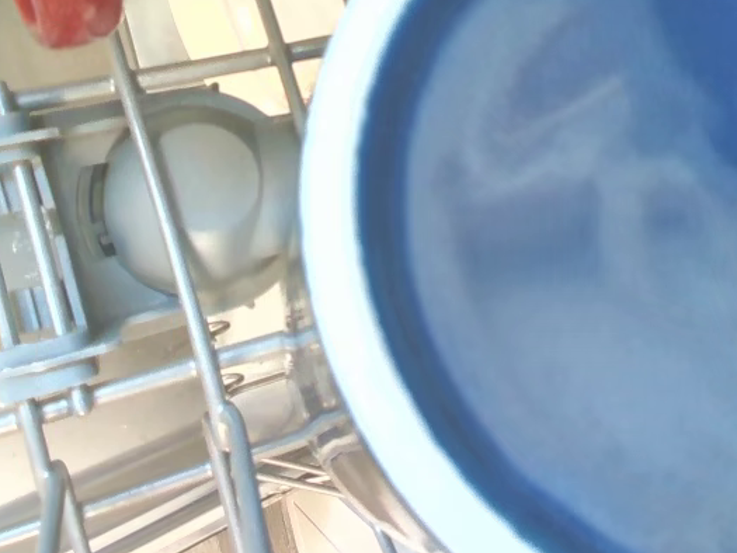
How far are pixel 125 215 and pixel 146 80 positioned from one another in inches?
1.07

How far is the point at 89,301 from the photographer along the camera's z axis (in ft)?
0.538

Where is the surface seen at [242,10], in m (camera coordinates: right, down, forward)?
(-0.060, -0.125, 0.397)

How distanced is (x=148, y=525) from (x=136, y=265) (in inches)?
14.97

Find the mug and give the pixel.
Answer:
(587, 265)

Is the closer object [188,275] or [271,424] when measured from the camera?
[188,275]

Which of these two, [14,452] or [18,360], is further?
[14,452]

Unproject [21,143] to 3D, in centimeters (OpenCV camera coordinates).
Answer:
(-6.4, -2.4, 15.5)

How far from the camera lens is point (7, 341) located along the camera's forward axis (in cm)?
14.9

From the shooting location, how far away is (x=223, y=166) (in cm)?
17.0

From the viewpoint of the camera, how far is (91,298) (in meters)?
0.166

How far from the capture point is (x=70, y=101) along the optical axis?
0.165 meters

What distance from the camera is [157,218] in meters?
0.163

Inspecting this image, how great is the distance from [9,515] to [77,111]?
37.1cm

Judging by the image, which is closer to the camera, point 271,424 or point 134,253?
point 134,253

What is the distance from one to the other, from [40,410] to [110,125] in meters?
0.058

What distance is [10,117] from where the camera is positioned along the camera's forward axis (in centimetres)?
15.5

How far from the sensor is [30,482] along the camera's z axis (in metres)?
0.472
